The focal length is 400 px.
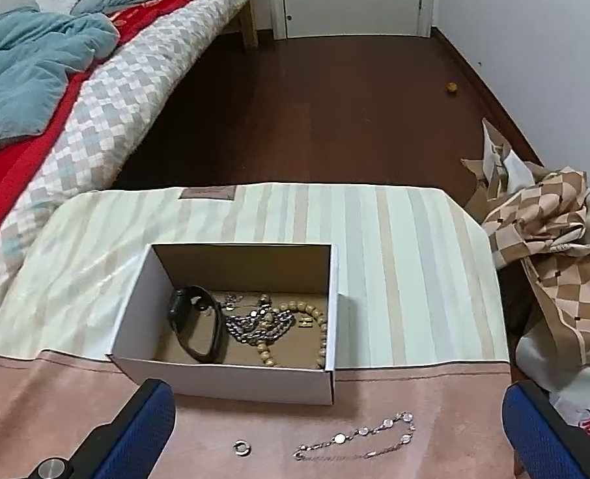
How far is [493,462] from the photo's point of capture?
259mm

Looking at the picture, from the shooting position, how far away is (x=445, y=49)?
6.405 ft

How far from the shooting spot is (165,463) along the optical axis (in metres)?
0.289

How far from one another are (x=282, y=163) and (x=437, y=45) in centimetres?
143.5

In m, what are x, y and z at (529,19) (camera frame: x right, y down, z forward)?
(0.744, -0.752, 1.012)

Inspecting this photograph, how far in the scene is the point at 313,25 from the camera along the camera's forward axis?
2168 millimetres

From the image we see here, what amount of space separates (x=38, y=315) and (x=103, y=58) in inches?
30.24

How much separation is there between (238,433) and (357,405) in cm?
10.4

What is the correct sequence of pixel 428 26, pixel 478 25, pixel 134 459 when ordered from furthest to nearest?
pixel 428 26 > pixel 478 25 > pixel 134 459

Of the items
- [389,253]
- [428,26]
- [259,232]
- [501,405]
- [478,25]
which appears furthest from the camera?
[428,26]

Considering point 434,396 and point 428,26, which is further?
point 428,26

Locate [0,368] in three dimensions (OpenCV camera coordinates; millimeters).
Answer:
(-346, 138, 354)

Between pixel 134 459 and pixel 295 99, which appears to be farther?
pixel 295 99

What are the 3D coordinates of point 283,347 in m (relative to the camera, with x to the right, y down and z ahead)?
(-0.011, 0.097, 0.356)

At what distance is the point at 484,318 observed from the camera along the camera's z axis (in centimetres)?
35.2

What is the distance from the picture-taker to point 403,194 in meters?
0.476

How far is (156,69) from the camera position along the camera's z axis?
0.891 metres

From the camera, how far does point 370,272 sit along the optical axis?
0.406 m

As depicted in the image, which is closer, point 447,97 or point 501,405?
point 501,405

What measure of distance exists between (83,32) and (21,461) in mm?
965

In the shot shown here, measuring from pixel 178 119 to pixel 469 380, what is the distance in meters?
1.580

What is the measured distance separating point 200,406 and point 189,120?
1458 millimetres

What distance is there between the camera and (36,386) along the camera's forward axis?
0.333 m
